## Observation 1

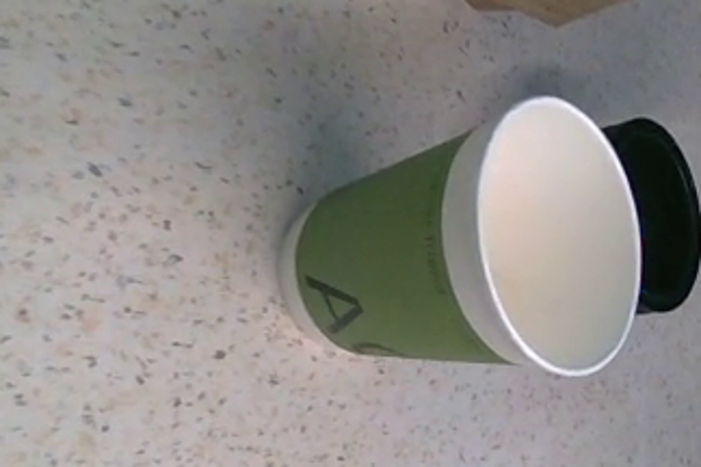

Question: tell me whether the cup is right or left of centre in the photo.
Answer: Right.

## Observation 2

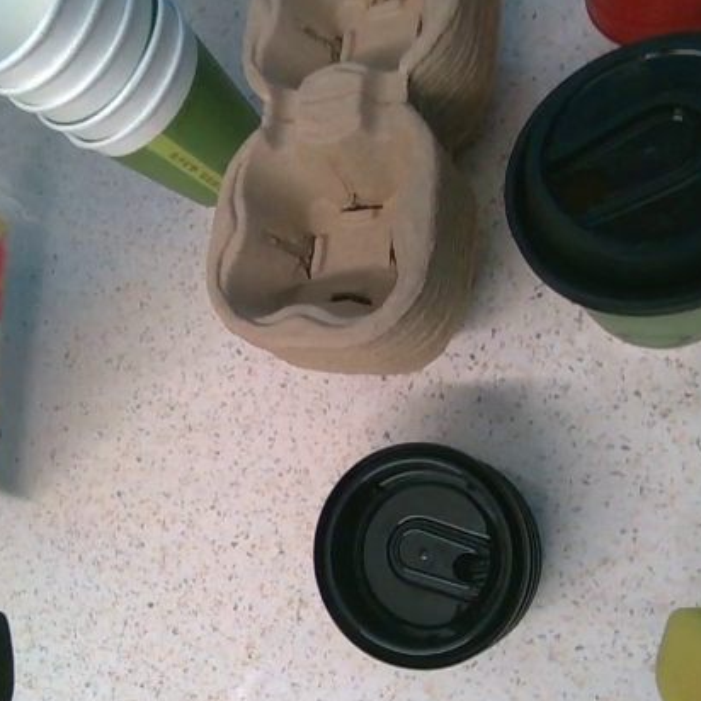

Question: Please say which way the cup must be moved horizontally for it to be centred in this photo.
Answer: Right.

